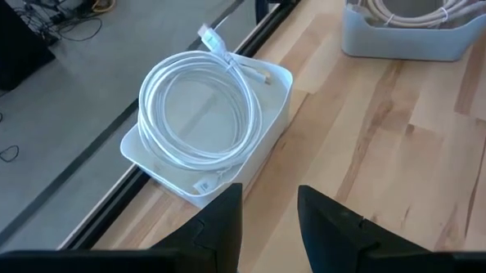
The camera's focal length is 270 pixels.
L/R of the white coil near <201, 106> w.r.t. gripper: left
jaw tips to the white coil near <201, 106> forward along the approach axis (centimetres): 30
